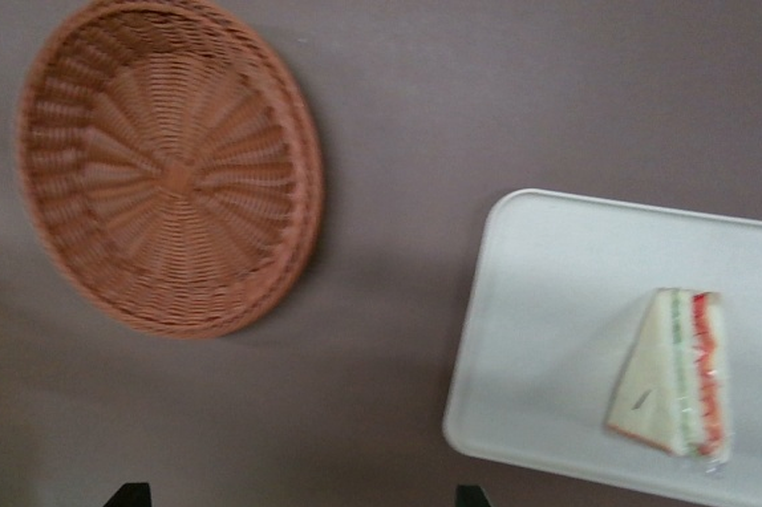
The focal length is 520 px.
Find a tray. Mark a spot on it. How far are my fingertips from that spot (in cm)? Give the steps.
Where the fingertips would meet: pixel (307, 490), depth ~ 16.3 cm
Tray: pixel (571, 266), depth ~ 45.4 cm
Forward = object depth - fingertip depth = 45.4 - 16.3 = 29.1 cm
Right of the fingertips ~ 21.1 cm
Down from the fingertips ~ -10.5 cm
Straight-line distance = sqrt(forward**2 + right**2 + down**2) = sqrt(29.1**2 + 21.1**2 + (-10.5)**2) = 37.4 cm
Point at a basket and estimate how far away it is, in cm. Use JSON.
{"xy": [170, 162], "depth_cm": 48.5}
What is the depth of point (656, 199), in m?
0.426
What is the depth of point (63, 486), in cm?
66.3
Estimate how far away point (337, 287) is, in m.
0.505
